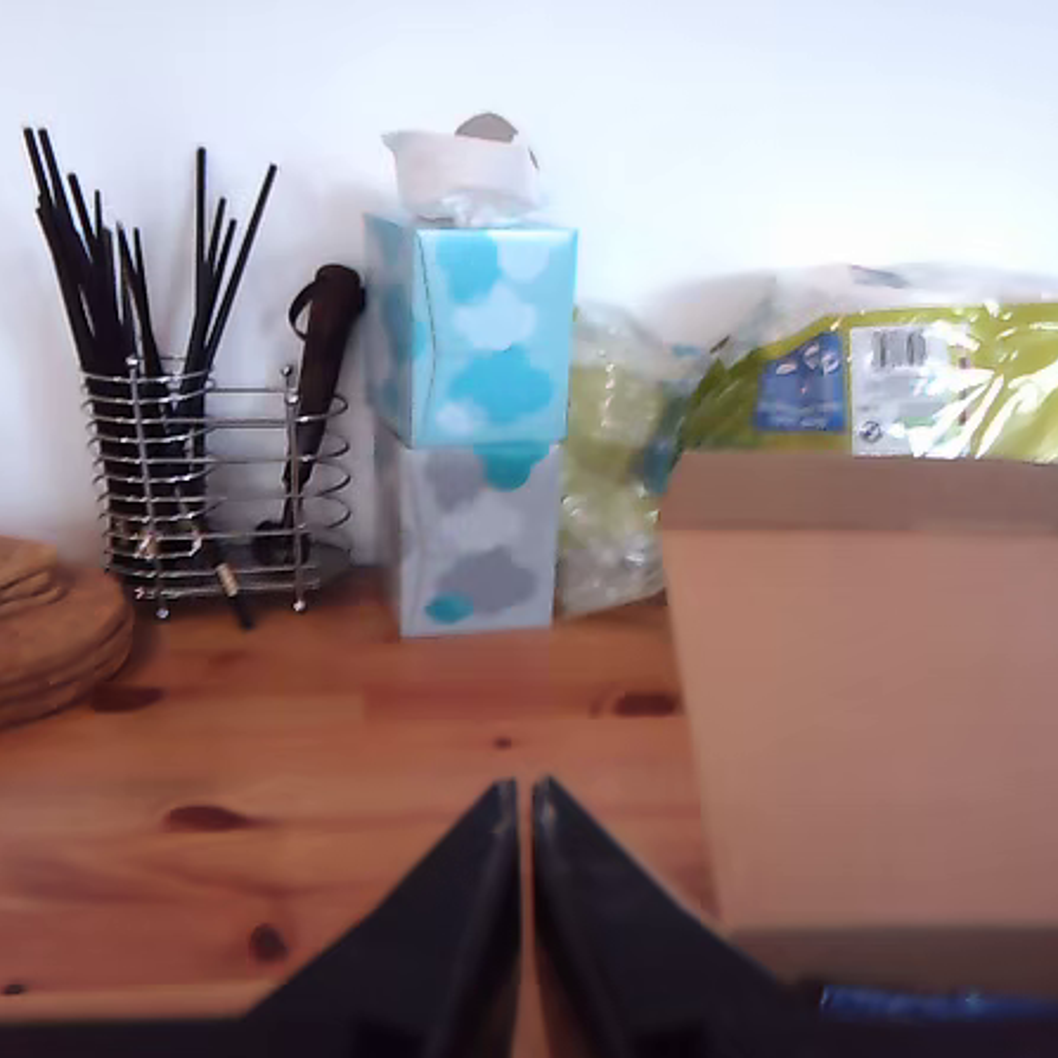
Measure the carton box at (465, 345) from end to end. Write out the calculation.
Actual size ≈ 11.7 cm
Opposite edges: (460, 443), (472, 231)
Size in pixels = √((472 − 460)² + (443 − 231)²) = 212 px
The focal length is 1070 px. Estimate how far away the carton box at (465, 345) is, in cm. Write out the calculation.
Distance = focal length × actual size / size in pixels = 1070 × 11.7 / 212 = 59.1 cm
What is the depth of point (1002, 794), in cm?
30.1
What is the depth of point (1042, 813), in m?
0.298
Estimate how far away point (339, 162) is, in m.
0.650
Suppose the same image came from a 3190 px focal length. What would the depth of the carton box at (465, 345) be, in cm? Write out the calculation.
Distance = focal length × actual size / size in pixels = 3190 × 11.7 / 212 = 176.1 cm
